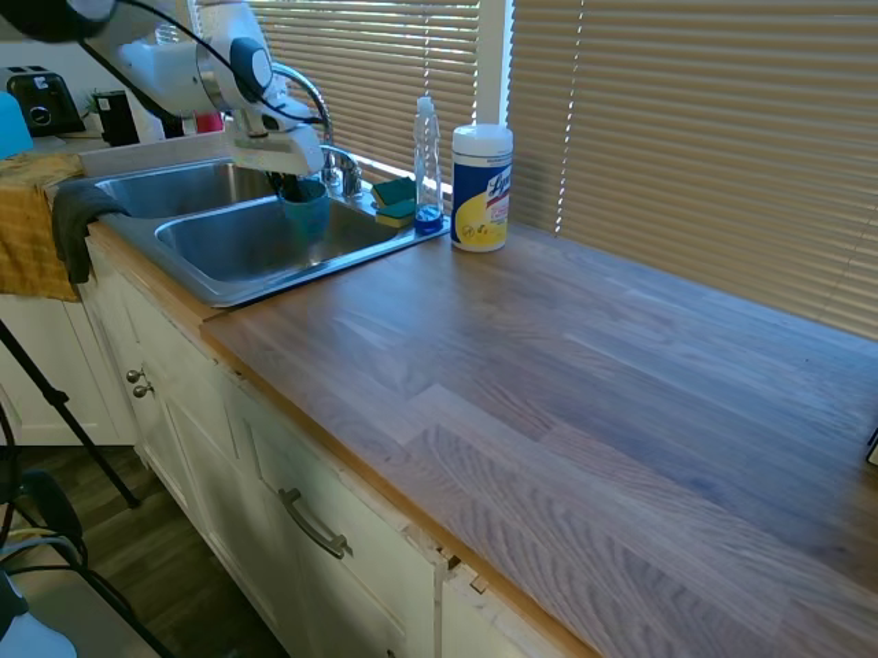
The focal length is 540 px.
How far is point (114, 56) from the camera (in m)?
0.630
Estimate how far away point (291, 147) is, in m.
0.868
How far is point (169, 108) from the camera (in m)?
0.754
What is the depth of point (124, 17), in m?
0.525
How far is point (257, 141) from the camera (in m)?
0.909
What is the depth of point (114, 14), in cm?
40.7
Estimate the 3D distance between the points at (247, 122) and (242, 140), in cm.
8.7
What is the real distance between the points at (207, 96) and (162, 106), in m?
0.067
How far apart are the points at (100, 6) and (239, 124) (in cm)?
49.1
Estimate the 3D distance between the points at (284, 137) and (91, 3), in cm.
47.4
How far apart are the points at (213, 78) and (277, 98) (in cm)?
13.9
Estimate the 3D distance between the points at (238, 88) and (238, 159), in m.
0.248
